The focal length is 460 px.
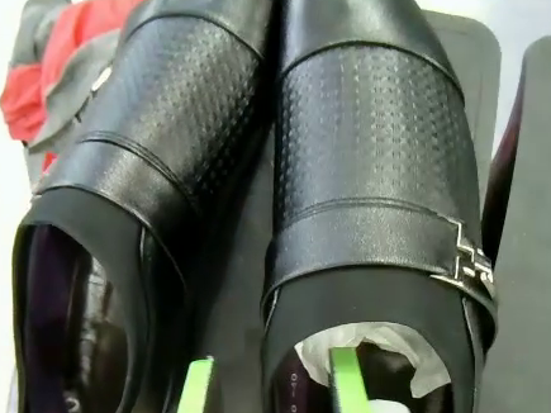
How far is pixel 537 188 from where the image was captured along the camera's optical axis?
0.652ft

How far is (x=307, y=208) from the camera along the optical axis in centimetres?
15.3

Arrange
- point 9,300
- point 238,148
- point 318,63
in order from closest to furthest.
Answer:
point 318,63 < point 238,148 < point 9,300

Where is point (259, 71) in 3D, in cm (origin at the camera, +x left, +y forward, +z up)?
(0.7, 19.7, 5.9)

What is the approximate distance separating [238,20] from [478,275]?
0.14 metres

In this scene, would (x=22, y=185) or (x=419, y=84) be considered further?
(x=22, y=185)

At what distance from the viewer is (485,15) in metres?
1.32

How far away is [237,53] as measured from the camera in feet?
0.62

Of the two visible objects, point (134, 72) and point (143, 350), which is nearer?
point (143, 350)

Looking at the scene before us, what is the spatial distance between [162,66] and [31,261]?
10.0 centimetres

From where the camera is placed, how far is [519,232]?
7.89 inches

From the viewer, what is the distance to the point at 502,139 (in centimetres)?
22.8

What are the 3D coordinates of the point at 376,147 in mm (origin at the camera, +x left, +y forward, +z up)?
(-34, 154, 20)

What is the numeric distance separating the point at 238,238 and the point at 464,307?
0.427 feet

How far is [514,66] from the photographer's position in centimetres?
125.6

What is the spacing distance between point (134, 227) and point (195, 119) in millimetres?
50

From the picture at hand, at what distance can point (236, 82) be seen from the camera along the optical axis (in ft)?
0.62

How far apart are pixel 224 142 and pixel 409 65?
81 millimetres

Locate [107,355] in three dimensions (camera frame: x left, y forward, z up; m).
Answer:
(0.083, 0.208, -0.072)

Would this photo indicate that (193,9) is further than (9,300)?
No

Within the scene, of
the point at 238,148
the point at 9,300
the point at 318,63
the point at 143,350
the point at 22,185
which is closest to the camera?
the point at 143,350

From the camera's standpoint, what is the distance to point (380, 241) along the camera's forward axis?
13.4 centimetres

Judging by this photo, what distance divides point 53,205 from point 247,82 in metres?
0.10
